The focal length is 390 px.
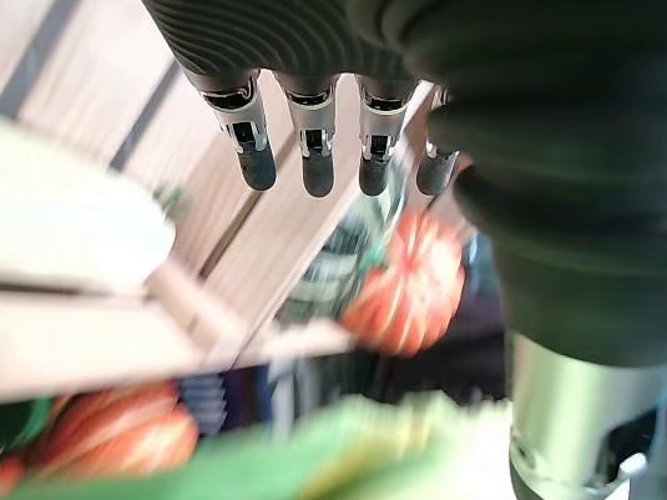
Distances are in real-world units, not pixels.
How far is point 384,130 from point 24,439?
45.1cm

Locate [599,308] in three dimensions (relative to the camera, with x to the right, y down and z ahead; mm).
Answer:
(38, 8, 55)

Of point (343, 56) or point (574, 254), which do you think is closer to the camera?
point (574, 254)

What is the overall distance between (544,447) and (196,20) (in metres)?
0.108

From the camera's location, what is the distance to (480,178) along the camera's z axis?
6.4 centimetres

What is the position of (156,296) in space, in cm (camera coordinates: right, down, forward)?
(-13.7, 3.6, 30.7)

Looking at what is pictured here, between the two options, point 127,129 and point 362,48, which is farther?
point 127,129

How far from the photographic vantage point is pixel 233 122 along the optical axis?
137mm

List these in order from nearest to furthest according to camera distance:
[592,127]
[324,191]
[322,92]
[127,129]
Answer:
[592,127] < [322,92] < [324,191] < [127,129]

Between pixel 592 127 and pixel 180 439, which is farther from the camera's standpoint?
pixel 180 439

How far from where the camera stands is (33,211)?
0.203 meters

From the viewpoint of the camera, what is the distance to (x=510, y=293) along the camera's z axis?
0.067m

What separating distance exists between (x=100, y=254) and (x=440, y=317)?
1.545 feet

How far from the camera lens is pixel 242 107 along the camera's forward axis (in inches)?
5.09

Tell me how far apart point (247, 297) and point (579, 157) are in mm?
307

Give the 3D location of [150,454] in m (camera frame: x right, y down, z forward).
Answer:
(-0.189, 0.211, 0.399)

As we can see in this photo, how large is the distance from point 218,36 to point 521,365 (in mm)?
87

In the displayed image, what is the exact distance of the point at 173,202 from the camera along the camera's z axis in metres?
0.366

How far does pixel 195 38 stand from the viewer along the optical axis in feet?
0.272

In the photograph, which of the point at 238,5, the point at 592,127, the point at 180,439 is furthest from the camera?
the point at 180,439

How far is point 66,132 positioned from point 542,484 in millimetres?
322

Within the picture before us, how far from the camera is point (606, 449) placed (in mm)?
70

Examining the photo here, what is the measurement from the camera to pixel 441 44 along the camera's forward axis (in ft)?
0.180
